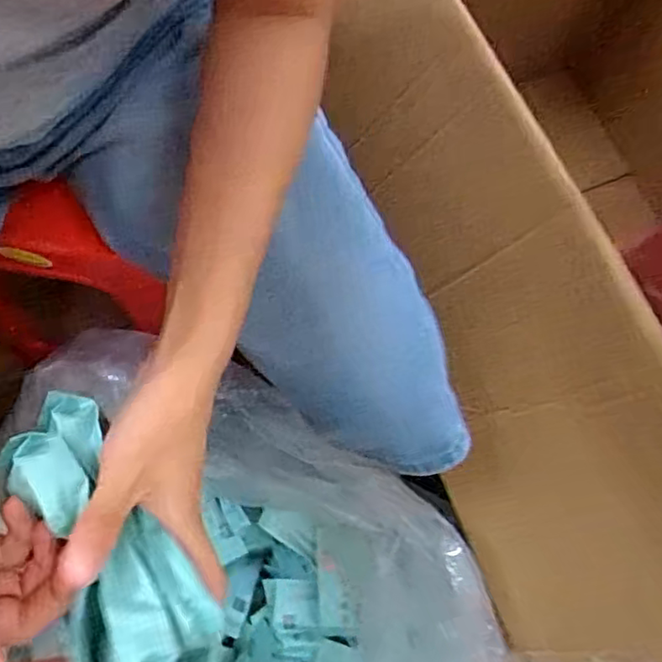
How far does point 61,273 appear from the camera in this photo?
21.30 inches

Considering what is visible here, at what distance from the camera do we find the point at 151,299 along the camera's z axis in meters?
0.574

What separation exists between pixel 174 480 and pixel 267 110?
0.202 m

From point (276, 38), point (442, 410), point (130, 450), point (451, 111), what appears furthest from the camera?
point (451, 111)

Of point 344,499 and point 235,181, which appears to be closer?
point 235,181

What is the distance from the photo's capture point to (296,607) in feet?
2.219

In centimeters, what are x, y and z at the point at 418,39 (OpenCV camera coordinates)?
(7.5, -25.4, 53.6)

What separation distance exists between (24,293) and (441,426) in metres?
0.617

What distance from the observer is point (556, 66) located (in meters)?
0.751

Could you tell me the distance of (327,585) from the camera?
2.162 feet

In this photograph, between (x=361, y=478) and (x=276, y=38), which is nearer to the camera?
(x=276, y=38)

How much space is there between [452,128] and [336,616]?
1.637ft

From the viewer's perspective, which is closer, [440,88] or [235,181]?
[235,181]

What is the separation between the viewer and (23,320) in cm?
79.6

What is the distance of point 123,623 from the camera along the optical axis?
0.260 metres

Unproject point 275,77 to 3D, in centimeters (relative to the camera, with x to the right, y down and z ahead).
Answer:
(-3.0, -13.8, 32.8)

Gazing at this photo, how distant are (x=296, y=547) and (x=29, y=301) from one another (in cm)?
48.4

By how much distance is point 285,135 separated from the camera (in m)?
0.326

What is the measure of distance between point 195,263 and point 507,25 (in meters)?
0.680

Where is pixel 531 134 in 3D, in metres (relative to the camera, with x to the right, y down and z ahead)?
(0.149, -0.148, 0.473)

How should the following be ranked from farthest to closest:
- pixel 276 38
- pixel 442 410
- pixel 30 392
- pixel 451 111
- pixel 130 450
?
pixel 30 392, pixel 451 111, pixel 442 410, pixel 276 38, pixel 130 450

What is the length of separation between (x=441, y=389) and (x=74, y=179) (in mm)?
319

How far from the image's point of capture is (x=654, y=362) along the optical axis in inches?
18.69
